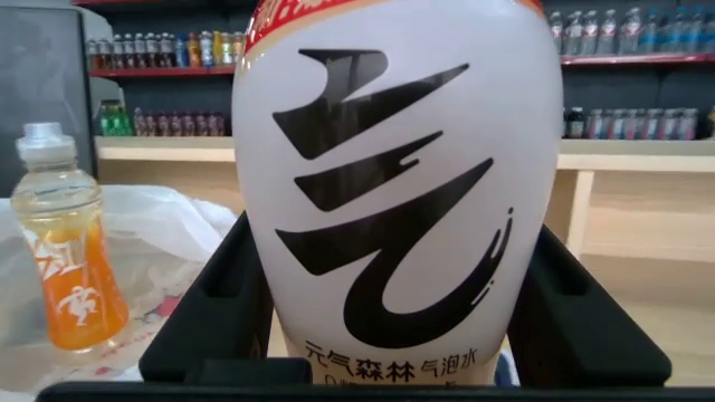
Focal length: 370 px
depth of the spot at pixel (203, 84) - 80 inches
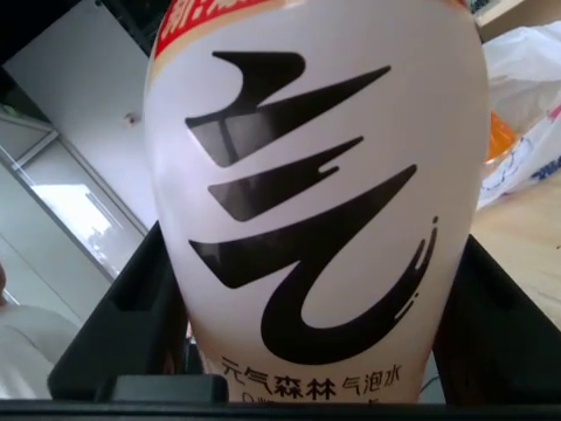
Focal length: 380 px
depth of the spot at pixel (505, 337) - 3 inches
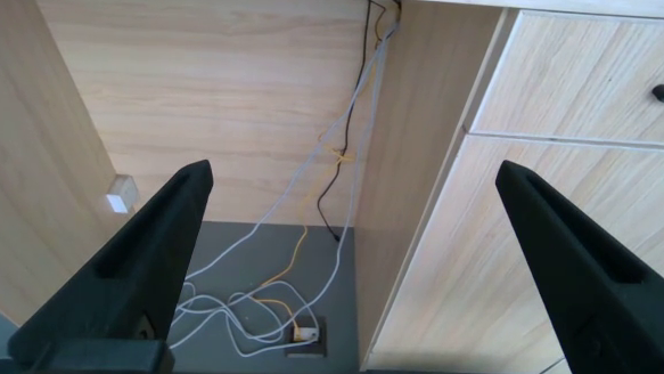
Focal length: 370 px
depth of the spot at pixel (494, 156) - 17 inches
